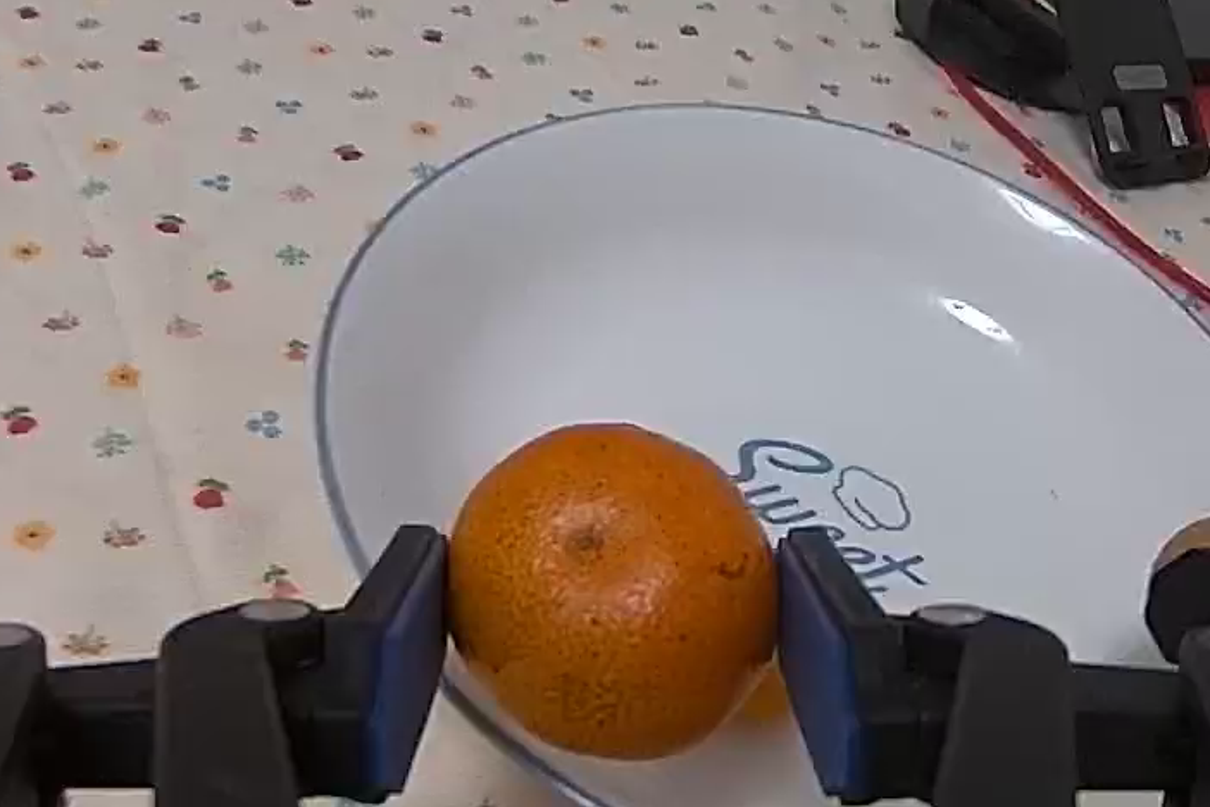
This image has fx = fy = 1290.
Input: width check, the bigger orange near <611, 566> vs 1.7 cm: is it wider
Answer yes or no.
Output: yes
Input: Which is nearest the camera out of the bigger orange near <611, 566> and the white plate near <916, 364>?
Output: bigger orange
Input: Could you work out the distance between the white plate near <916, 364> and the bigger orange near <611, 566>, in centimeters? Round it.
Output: 18
